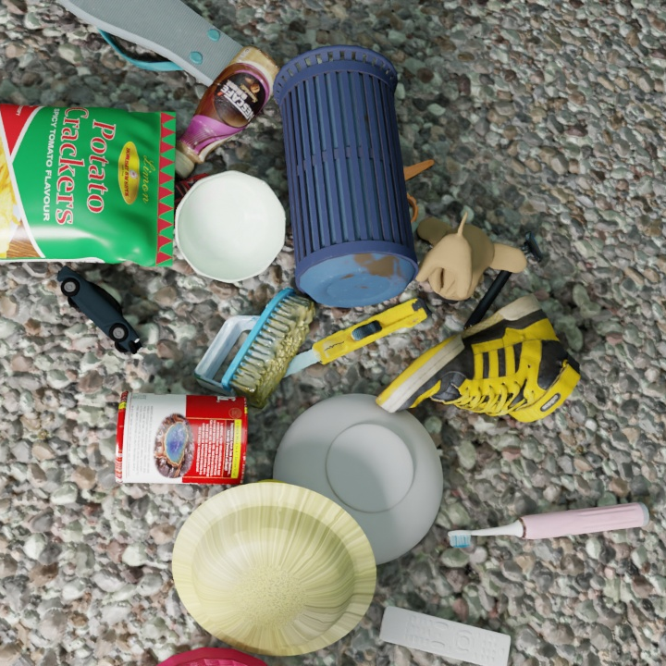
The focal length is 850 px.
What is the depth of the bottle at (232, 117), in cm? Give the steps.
Edge pixels: (271, 58), (175, 167)
Actual size across the view ≈ 16.2 cm
Size in the image = √((271 - 175)² + (167 - 58)²) = 145 px
Depth = focal length × actual size / size in the image = 850 × 16.2 / 145 = 95.0 cm
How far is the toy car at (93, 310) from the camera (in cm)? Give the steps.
Edge pixels: (59, 270), (140, 347)
Actual size across the view ≈ 11.4 cm
Size in the image = √((140 - 59)² + (347 - 270)²) = 112 px
Depth = focal length × actual size / size in the image = 850 × 11.4 / 112 = 86.5 cm
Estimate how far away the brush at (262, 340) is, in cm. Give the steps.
Edge pixels: (292, 288), (225, 394)
Actual size across the view ≈ 13.0 cm
Size in the image = √((292 - 225)² + (394 - 288)²) = 125 px
Depth = focal length × actual size / size in the image = 850 × 13.0 / 125 = 88.4 cm
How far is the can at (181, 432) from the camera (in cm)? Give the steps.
Edge pixels: (116, 437), (246, 437)
Actual size across the view ≈ 12.5 cm
Size in the image = 246 - 116 = 130 px
Depth = focal length × actual size / size in the image = 850 × 12.5 / 130 = 81.7 cm
